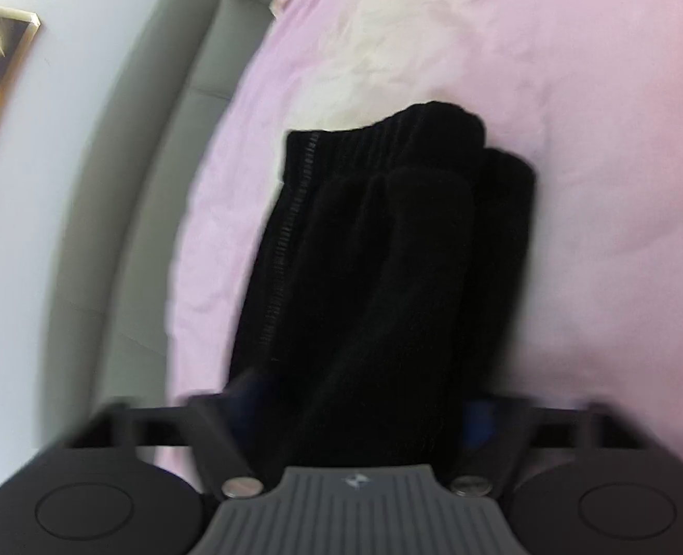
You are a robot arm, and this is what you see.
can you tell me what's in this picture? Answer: a folded black piece of clothing lies on pink and cream bedding next to a grey padded headboard, with a dark gripper at the bottom of the view.
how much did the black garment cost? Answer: can't tell from a photo
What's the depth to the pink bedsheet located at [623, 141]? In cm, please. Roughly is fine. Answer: Roughly 9 cm.
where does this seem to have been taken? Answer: it looks like a bed with a pale pink and cream sheet.
